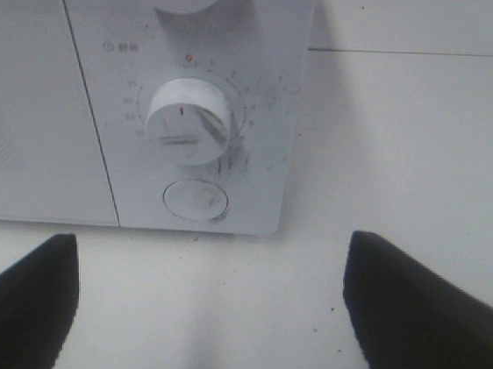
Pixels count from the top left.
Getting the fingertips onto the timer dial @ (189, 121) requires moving 0.008 meters to the left, 0.019 meters up and 0.072 meters forward.
